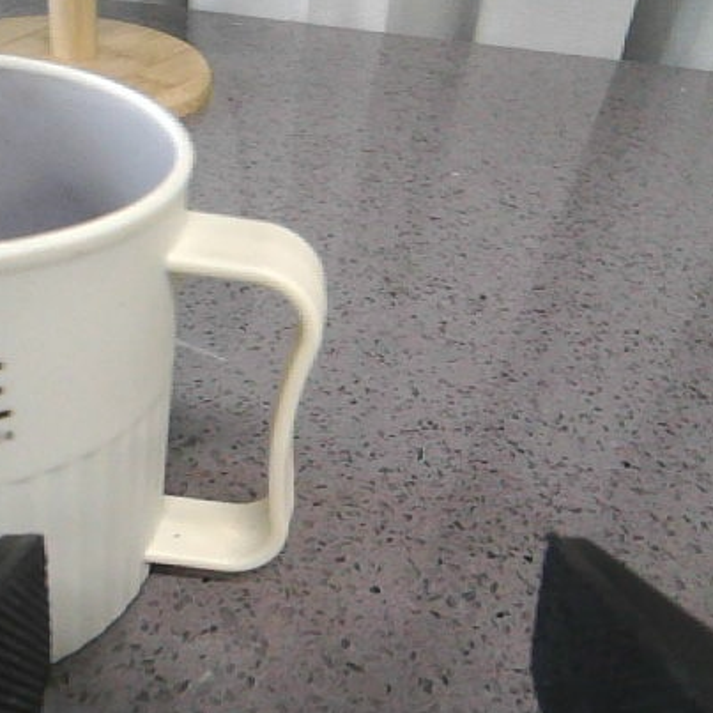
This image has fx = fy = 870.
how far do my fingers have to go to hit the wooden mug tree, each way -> left by 72mm; up by 69mm; forward by 364mm
